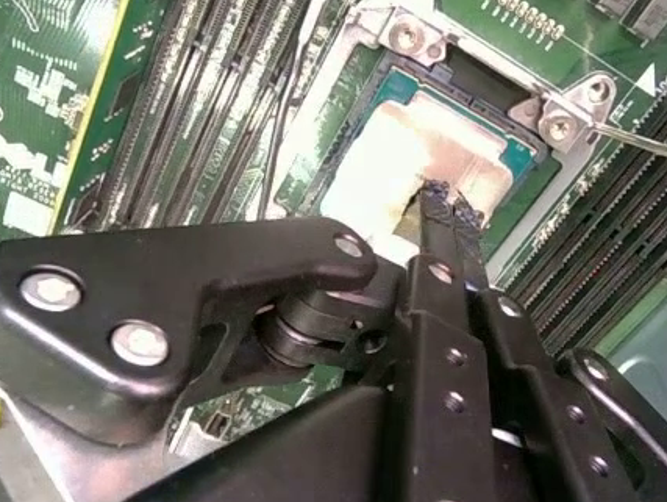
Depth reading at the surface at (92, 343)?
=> 6.8 cm
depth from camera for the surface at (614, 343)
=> 19.7 cm
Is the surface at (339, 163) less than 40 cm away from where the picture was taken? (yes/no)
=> Yes
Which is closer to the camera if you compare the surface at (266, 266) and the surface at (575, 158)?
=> The surface at (266, 266)
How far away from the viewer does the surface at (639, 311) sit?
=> 19.0 cm
